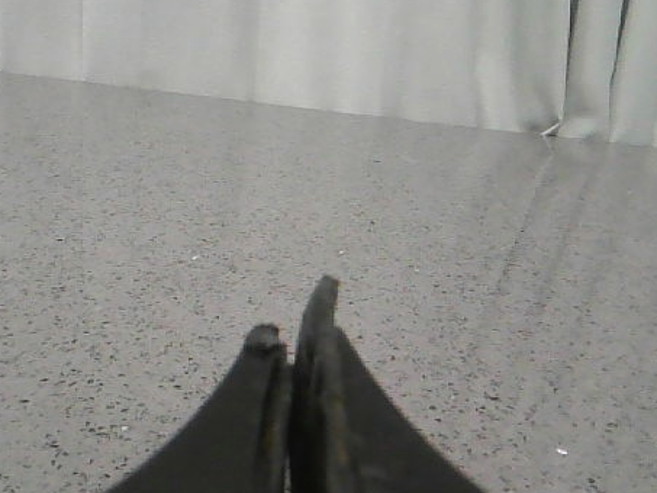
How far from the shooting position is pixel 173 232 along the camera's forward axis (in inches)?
16.35

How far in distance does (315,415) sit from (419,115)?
72.6 centimetres

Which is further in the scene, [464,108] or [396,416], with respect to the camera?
[464,108]

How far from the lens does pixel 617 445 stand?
0.928 feet

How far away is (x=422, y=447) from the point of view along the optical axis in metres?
0.08

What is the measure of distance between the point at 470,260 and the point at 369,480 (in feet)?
1.23

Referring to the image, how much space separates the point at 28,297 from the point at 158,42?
48.6cm

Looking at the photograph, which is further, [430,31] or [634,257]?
[430,31]

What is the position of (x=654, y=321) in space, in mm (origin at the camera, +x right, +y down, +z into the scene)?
(174, 40, 391)

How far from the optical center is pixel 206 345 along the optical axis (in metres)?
0.31

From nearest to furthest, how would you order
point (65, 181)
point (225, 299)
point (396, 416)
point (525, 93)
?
point (396, 416) < point (225, 299) < point (65, 181) < point (525, 93)

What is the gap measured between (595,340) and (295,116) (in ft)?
1.48

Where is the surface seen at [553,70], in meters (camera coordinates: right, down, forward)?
(0.241, -0.189, 0.768)

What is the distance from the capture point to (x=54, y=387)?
0.27m

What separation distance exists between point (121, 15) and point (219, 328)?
20.59 inches

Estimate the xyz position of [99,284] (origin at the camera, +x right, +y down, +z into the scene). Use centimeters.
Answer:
(-11.2, 1.9, 34.5)

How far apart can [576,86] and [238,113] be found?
0.37 metres

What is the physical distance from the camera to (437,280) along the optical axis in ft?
1.32

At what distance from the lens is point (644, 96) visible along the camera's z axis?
797mm

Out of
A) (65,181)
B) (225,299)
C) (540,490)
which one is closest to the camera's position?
(540,490)

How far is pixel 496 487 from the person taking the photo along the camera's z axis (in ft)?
0.82

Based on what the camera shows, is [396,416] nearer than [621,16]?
Yes

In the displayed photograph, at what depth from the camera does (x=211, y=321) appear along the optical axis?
0.33 metres
